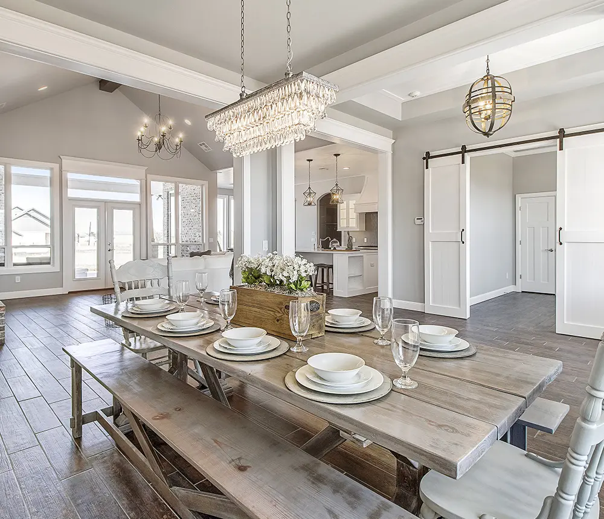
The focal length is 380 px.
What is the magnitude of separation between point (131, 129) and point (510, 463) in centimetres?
1014

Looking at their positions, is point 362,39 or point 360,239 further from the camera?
point 360,239

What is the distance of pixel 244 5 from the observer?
283 centimetres

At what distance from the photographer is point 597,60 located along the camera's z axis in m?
3.79

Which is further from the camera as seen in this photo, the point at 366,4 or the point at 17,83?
the point at 17,83

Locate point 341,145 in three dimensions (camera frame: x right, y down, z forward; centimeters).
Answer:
(76, -218, 732)

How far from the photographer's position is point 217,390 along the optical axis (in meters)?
2.31

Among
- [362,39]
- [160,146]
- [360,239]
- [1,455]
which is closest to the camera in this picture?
[1,455]

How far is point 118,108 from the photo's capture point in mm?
9078

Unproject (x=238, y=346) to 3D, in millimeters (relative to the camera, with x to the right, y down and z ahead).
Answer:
(-246, 338, 1490)

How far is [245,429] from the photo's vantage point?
1457mm

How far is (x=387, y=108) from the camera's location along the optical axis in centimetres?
522

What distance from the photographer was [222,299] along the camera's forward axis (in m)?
1.71

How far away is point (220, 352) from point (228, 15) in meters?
2.70

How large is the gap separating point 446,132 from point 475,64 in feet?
4.61

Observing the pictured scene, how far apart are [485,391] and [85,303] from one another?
290 inches

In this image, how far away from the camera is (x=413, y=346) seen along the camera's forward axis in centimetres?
113

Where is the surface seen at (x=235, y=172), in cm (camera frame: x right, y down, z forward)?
(-76, -99, 436)

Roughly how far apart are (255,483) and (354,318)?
0.97 metres

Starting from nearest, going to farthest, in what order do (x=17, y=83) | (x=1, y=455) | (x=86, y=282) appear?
(x=1, y=455)
(x=17, y=83)
(x=86, y=282)

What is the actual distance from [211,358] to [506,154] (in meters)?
7.90

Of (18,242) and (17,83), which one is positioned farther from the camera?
(18,242)

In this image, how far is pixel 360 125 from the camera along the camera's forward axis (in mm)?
5332
